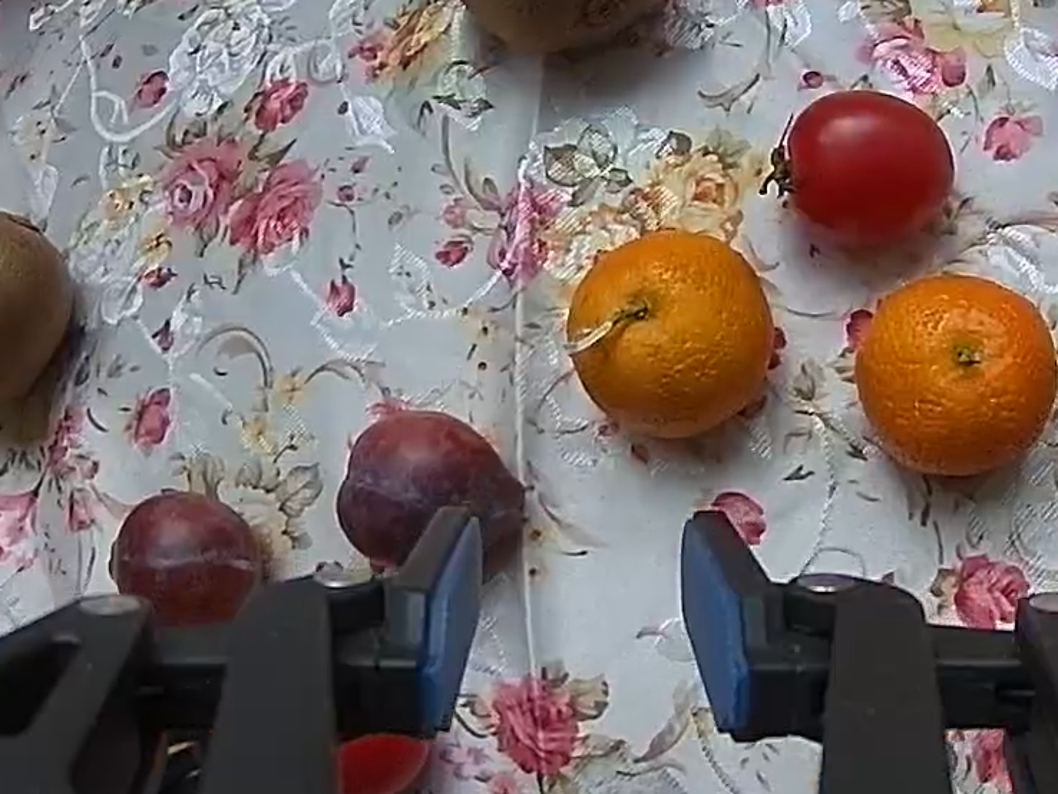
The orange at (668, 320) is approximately 4.1 cm in width.
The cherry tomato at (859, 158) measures 3.6 cm across.
